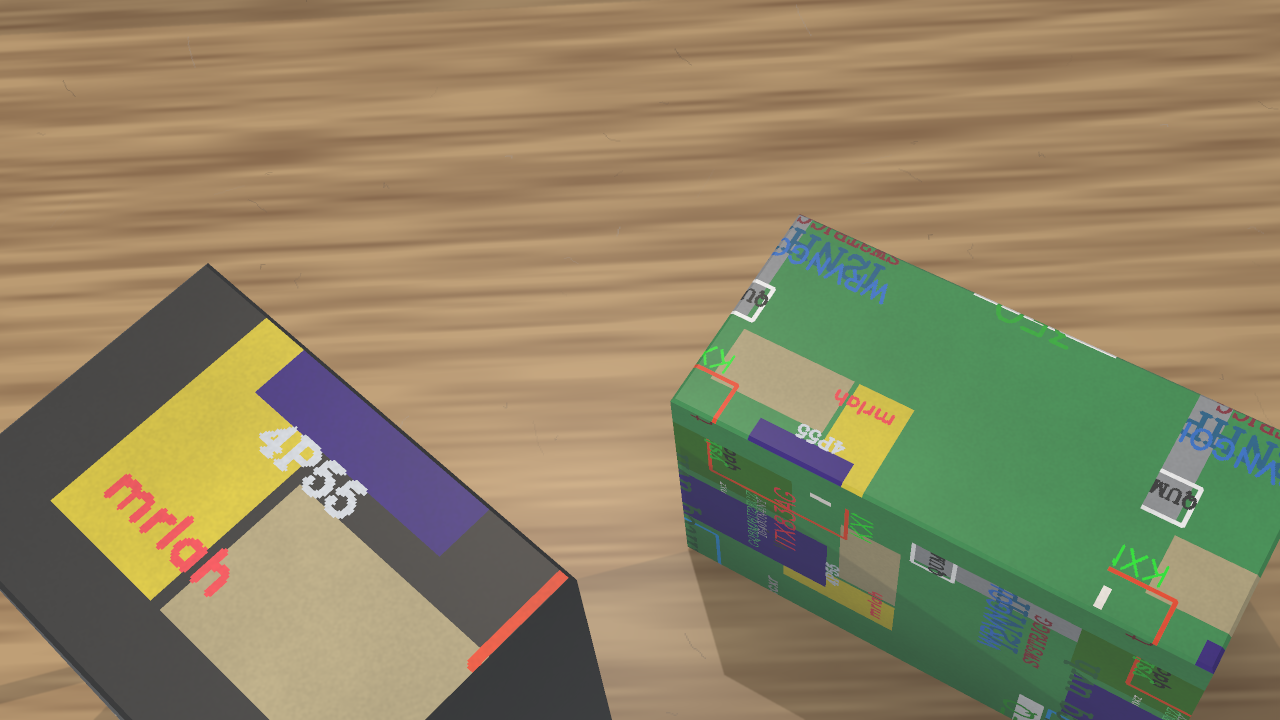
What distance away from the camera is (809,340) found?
0.39 meters

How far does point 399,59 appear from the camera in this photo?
544 mm

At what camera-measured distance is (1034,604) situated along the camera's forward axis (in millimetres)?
368

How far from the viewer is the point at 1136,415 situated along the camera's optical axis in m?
0.38

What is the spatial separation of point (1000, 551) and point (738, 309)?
80 millimetres

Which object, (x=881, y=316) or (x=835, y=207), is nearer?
(x=881, y=316)

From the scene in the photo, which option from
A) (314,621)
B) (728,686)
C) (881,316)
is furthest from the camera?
(728,686)

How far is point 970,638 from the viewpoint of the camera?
1.311 feet

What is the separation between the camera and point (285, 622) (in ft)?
0.90

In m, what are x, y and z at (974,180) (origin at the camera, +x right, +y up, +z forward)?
(0.094, 0.050, 0.505)

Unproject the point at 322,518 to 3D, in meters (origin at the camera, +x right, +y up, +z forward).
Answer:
(-0.050, -0.025, 0.282)

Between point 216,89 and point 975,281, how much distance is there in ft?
0.77

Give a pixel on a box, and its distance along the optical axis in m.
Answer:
[973, 486], 0.372 m

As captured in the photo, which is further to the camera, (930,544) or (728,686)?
(728,686)

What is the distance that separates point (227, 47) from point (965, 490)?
292 millimetres

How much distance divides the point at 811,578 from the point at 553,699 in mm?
137

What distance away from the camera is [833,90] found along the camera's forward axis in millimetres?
525

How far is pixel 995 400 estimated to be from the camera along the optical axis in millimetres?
382
